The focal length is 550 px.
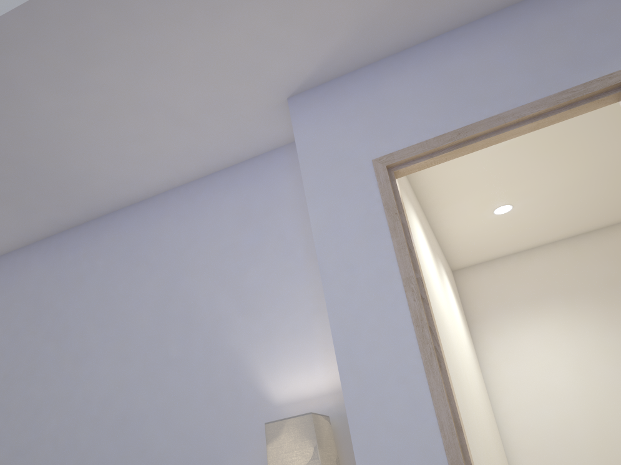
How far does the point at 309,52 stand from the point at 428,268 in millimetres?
1181

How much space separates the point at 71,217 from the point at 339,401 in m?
1.80

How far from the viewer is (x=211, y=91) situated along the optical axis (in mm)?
2323

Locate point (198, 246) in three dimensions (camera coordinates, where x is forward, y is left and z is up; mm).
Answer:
(2706, 550, -69)

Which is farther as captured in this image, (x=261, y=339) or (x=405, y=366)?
(x=261, y=339)

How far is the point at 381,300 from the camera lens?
194cm

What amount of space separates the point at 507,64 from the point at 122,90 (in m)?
1.49

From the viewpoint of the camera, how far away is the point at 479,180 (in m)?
3.38

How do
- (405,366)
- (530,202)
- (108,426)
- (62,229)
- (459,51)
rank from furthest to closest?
1. (530,202)
2. (62,229)
3. (108,426)
4. (459,51)
5. (405,366)

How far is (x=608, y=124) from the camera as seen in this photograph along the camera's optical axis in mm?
3067

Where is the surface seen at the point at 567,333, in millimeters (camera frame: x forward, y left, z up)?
(4224, -1974, -781)

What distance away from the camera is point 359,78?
233 centimetres

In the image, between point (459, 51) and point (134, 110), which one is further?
point (134, 110)

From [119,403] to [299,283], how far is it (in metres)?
1.03

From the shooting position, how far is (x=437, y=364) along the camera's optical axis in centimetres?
178

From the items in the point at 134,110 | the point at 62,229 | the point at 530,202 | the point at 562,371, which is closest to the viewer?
the point at 134,110

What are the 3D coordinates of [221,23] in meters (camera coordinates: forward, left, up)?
(2.03, 0.32, 0.75)

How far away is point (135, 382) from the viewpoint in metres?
2.55

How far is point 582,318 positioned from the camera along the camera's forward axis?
422cm

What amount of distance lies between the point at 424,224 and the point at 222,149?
4.47 ft

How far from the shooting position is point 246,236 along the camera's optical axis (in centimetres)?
262

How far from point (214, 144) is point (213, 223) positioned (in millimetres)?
380
